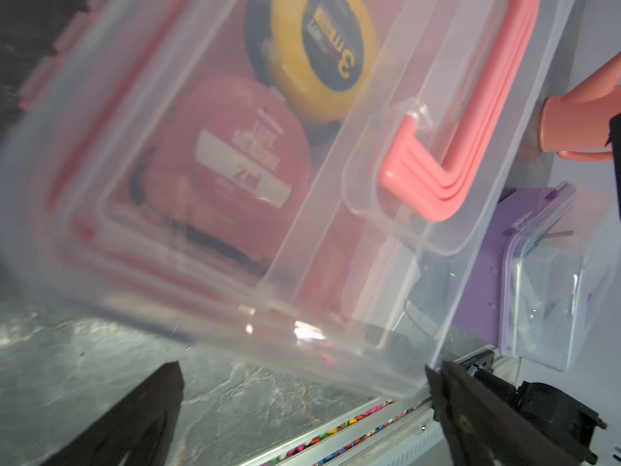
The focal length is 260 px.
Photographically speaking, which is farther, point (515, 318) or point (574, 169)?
point (574, 169)

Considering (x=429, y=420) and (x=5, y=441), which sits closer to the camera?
(x=5, y=441)

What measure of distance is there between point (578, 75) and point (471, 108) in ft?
2.347

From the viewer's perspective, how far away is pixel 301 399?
24.2cm

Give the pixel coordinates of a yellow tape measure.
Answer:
(313, 60)

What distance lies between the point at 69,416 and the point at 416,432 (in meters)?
0.405

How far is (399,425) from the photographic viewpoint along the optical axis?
0.348m

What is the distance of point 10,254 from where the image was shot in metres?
0.117

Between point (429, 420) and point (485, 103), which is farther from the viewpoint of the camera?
point (429, 420)

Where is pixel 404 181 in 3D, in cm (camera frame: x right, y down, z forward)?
(3.1, -1.6, 8.7)

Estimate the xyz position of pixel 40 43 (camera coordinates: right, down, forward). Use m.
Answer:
(-0.122, -0.080, 0.112)

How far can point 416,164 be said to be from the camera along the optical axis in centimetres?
8.8

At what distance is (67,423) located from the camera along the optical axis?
14.0 centimetres

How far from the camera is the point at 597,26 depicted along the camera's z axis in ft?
1.790

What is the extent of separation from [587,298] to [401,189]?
0.362 metres

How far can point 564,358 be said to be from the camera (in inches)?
11.88

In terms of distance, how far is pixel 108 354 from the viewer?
14.6 centimetres

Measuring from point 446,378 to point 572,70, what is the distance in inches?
30.53
